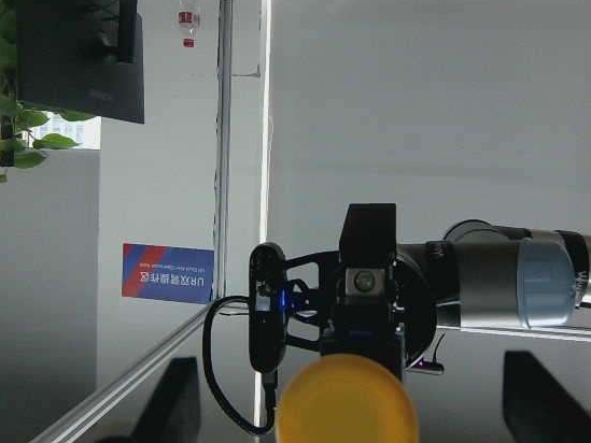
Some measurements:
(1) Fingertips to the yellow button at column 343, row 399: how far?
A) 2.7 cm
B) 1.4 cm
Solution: B
